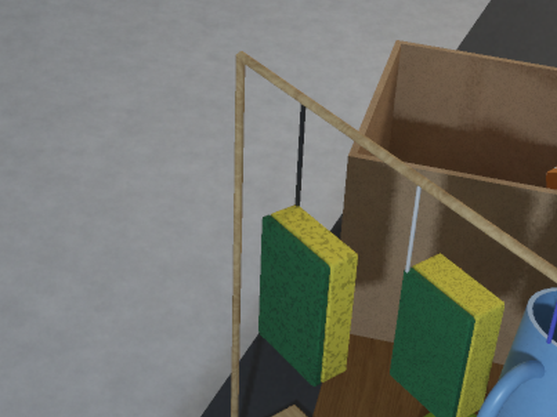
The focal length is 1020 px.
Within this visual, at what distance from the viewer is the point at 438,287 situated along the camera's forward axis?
1.993 feet

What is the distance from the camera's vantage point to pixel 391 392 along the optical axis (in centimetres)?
100.5

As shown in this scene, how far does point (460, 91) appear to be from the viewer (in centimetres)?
116.1

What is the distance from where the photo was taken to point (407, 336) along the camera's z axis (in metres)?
0.64

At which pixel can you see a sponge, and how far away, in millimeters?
[306, 293], 671 millimeters

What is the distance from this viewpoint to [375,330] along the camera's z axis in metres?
1.06

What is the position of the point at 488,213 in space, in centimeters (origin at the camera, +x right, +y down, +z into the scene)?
(19.8, 0.4, 94.3)

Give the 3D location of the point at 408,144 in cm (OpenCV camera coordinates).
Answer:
(15.7, -7.8, 121.9)

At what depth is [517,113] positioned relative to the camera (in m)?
1.16

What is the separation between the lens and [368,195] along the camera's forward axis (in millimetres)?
969

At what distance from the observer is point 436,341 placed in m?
0.62
